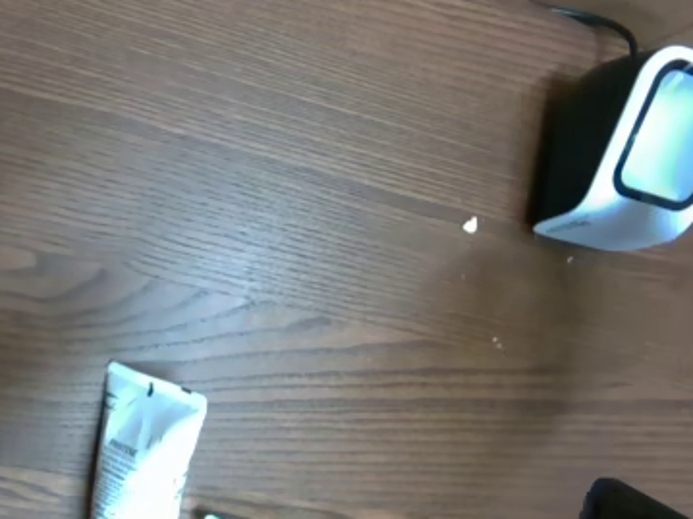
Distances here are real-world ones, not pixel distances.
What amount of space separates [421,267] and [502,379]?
10.4 centimetres

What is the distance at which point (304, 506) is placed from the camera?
401 millimetres

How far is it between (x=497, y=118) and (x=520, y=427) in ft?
0.731

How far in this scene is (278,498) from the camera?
1.293 feet

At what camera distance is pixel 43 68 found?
0.340 metres

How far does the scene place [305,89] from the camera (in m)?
0.409

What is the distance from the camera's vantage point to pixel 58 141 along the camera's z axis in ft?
1.124

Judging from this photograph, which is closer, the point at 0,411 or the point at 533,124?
the point at 0,411

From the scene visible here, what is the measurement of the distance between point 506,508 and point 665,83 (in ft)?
0.986

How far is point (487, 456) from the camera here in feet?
1.516

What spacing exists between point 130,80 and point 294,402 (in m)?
0.223

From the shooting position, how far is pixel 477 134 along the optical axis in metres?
0.464

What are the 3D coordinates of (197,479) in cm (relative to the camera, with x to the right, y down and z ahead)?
(-9.1, 13.6, 37.2)

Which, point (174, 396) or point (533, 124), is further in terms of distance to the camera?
point (533, 124)

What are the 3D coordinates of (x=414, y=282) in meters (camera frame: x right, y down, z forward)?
(0.044, 0.016, 0.440)

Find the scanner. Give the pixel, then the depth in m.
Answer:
[647,143], 0.426 m

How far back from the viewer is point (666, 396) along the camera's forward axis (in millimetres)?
535

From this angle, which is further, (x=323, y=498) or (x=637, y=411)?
(x=637, y=411)
